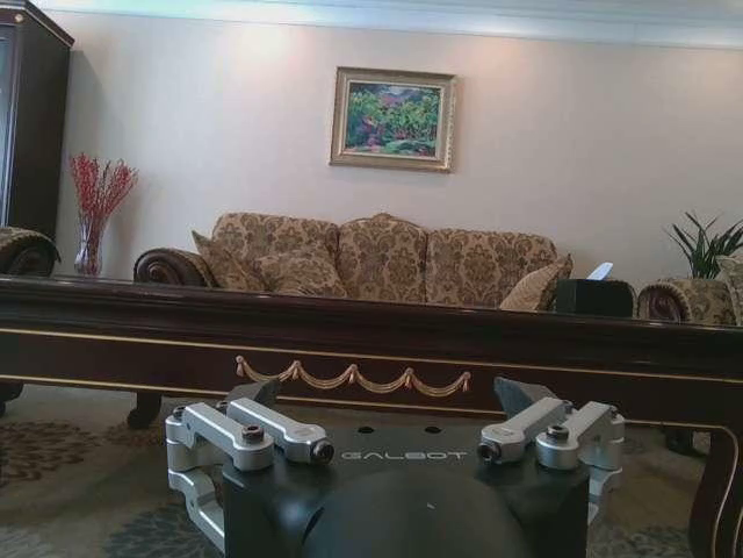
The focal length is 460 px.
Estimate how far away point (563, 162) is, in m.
2.990
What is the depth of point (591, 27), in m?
3.007
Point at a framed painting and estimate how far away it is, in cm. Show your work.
Position in the image: (392, 119)
Edges: (334, 115), (453, 123)
Apparent size = √((453 - 334)² + (123 - 115)²) = 119 px
Physical size ≈ 79.0 cm
Distance = focal length × physical size / apparent size = 460 × 79.0 / 119 = 305.4 cm
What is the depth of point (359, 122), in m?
3.004
